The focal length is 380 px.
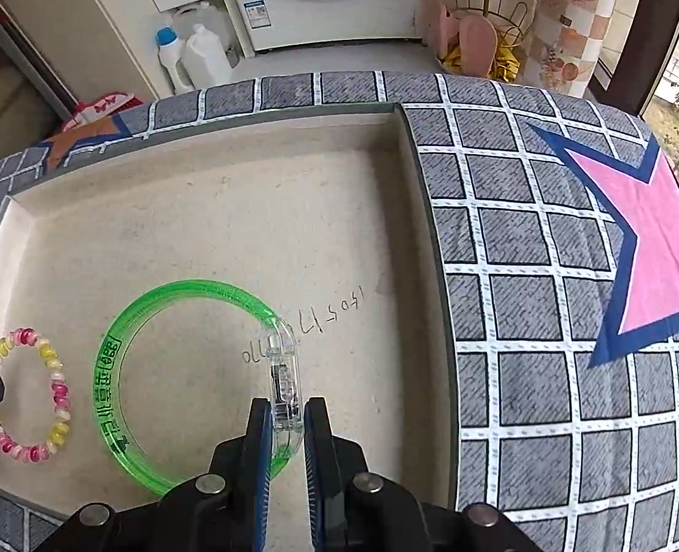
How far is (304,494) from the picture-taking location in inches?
5.61

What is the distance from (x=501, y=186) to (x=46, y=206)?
319 millimetres

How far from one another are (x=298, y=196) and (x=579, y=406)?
0.184 metres

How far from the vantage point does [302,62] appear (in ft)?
3.785

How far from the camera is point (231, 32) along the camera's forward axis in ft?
3.596

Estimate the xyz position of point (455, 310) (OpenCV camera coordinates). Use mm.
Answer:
(56, 16, 175)

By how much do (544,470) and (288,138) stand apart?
0.219 meters

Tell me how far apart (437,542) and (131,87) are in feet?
4.095

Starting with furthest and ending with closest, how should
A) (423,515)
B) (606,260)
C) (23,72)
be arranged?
(23,72) > (606,260) > (423,515)

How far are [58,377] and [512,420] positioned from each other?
225 millimetres

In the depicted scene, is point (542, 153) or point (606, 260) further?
point (542, 153)

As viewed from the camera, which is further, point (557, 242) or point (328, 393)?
point (557, 242)

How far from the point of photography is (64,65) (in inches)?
28.63

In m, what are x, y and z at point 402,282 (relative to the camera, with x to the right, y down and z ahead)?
(0.030, 0.003, 0.180)

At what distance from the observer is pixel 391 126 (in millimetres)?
199

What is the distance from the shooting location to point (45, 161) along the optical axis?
26.0cm

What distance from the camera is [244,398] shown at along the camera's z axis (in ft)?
0.531

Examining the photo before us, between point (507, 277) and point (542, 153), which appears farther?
point (542, 153)

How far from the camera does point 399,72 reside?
242 mm

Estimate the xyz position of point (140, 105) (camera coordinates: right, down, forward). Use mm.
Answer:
(-156, -145, 257)

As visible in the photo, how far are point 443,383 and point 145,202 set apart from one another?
7.99 inches

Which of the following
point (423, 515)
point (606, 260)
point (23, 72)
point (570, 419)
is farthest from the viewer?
point (23, 72)

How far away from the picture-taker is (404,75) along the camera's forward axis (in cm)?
24.0
